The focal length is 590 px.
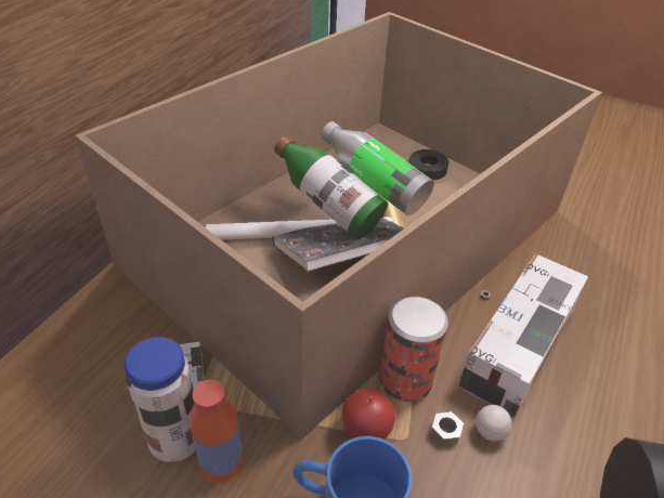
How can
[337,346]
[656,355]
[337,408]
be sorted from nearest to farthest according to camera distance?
[337,346] → [337,408] → [656,355]

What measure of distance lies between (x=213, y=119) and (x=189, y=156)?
6.5cm

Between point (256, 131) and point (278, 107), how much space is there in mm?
55

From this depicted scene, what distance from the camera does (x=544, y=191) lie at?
0.890 m

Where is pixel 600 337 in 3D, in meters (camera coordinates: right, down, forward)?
(0.364, 0.120, 0.805)

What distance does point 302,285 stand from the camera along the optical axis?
2.801ft

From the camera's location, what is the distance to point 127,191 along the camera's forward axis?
27.26 inches

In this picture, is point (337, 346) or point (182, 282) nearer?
point (337, 346)

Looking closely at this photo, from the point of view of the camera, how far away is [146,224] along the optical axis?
0.700 m

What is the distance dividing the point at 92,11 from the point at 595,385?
0.897 metres

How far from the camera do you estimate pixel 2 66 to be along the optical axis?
808 mm

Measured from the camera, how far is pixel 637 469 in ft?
1.399

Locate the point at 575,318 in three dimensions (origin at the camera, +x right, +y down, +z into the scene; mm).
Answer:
(340, 97, 828)

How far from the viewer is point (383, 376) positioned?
71.2cm

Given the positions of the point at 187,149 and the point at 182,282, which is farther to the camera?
the point at 187,149

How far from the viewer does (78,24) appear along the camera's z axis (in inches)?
35.36

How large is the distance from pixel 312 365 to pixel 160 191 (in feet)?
1.317

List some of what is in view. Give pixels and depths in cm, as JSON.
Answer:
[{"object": "bottle", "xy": [216, 432], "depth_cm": 57.4}, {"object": "can", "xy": [412, 348], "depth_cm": 64.5}, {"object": "mug", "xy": [362, 483], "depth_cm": 63.8}]
